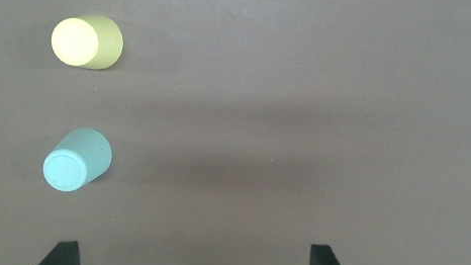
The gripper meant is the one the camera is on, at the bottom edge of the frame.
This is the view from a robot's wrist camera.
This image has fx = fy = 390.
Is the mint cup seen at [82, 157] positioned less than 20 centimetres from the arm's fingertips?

no

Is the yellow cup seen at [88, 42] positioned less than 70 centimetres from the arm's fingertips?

yes

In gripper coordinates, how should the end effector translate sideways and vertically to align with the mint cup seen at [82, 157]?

left 16.8 centimetres / down 3.8 centimetres

